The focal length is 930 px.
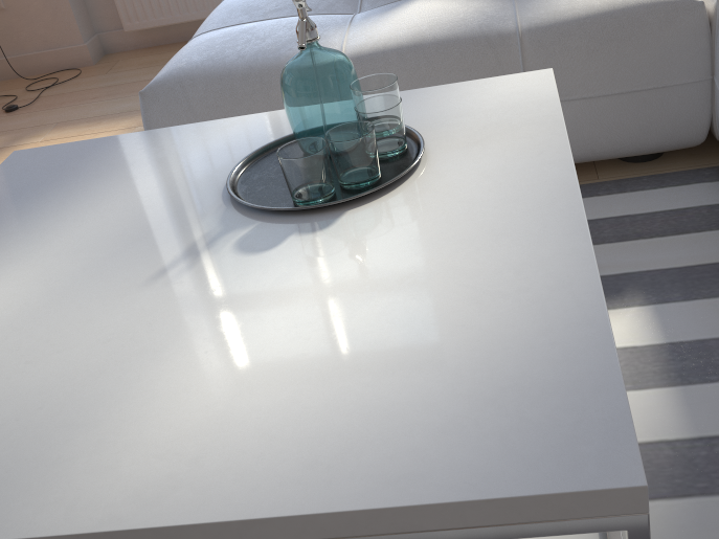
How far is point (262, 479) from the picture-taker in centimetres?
90

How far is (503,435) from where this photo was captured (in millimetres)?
885

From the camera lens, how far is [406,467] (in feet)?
2.87

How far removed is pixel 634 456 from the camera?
2.70ft

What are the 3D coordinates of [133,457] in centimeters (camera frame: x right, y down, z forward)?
(-24, 20, 97)

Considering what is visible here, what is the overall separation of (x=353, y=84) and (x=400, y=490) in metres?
0.82

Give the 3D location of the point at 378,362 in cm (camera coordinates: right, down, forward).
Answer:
(2, 10, 103)

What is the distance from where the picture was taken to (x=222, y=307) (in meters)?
1.21

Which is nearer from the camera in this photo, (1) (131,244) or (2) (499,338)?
(2) (499,338)

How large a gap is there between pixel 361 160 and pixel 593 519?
28.8 inches

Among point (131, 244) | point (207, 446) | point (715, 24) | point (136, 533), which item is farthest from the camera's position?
point (715, 24)

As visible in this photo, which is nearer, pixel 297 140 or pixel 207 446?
pixel 207 446

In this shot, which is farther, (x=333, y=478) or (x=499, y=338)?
(x=499, y=338)

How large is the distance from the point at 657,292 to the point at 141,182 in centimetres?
99

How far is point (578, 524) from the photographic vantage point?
32.4 inches

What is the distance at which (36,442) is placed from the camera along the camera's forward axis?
1.04 m

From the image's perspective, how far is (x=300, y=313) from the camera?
1.15 metres

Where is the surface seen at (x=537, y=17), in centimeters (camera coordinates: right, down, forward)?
(41, -57, 211)

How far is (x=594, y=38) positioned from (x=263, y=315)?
124 cm

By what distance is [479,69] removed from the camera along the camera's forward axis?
2.12 m

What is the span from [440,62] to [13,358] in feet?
4.13

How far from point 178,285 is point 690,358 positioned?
2.92 feet

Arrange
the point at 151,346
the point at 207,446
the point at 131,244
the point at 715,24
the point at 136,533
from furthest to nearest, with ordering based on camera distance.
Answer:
1. the point at 715,24
2. the point at 131,244
3. the point at 151,346
4. the point at 207,446
5. the point at 136,533
